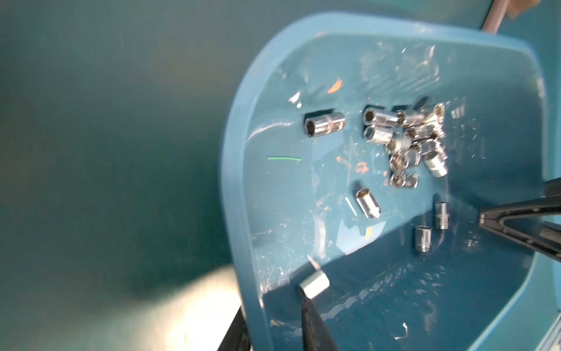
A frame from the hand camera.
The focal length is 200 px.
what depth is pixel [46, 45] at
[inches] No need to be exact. 3
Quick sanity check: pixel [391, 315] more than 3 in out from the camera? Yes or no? Yes
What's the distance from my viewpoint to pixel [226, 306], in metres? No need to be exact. 0.12
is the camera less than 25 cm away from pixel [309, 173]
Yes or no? Yes
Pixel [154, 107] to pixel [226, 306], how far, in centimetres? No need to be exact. 11
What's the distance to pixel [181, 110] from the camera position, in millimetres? 99
